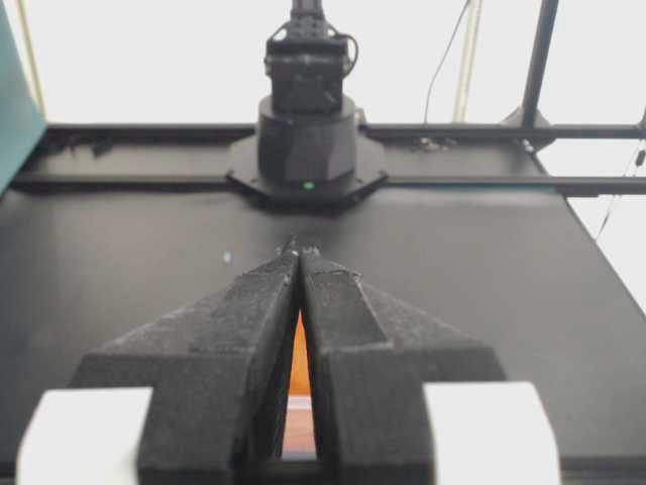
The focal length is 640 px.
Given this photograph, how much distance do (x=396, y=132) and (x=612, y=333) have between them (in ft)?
1.429

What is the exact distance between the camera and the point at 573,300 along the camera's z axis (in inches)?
21.64

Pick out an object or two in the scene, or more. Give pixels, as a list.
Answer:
- towel (300, 365)

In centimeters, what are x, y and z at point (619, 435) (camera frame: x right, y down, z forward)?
(20.2, 12.9, 41.8)

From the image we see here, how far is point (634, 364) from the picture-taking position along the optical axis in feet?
1.572

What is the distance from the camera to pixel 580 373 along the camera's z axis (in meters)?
0.469

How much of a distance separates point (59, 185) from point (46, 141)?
0.147 m

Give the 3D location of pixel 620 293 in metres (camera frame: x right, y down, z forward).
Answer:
(0.270, 0.048, 0.560)

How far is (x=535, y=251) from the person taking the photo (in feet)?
2.033

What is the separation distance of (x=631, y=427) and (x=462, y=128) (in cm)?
52.3

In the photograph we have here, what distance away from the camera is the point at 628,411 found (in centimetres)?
43.6

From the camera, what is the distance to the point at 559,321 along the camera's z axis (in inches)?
20.58

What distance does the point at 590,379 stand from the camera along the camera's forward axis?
463 mm

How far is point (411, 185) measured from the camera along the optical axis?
2.421 feet
